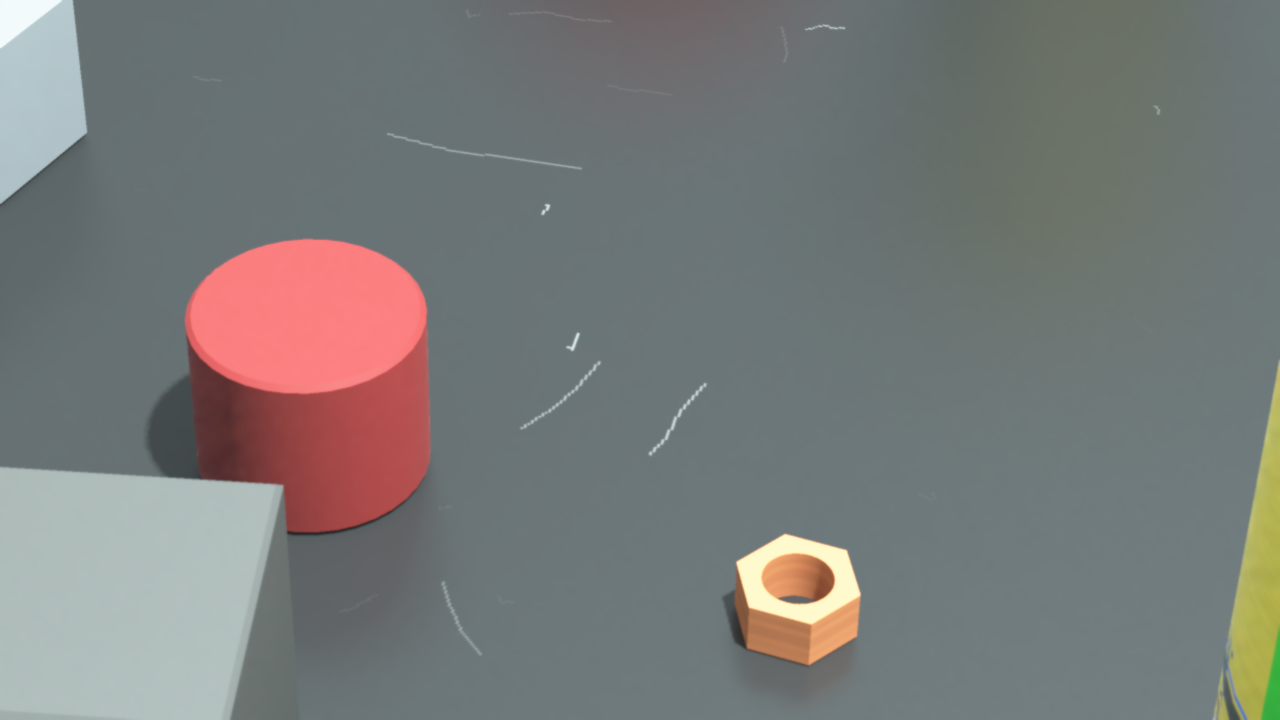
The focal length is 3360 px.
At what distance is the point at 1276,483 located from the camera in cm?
36.0

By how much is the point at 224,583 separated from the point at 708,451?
0.125 metres

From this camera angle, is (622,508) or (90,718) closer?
(90,718)

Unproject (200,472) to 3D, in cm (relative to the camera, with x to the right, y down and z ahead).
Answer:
(-6.6, 1.7, 50.3)

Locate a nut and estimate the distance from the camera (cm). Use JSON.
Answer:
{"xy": [803, 578], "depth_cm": 48.5}

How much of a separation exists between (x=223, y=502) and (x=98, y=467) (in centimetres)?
9.7

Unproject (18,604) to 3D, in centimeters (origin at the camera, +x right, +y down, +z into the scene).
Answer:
(-7.4, 2.9, 39.9)

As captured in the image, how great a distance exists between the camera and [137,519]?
411 millimetres

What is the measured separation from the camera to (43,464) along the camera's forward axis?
50.6 cm

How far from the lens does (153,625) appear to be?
39.7 centimetres

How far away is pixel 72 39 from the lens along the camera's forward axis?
0.555m

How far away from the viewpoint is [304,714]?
0.467 metres

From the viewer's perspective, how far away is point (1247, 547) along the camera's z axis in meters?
0.376

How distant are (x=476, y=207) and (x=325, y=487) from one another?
0.270ft

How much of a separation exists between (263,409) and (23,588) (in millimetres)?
83

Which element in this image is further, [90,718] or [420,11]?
[420,11]

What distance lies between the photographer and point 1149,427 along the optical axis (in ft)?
1.696

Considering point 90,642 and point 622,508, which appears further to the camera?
point 622,508
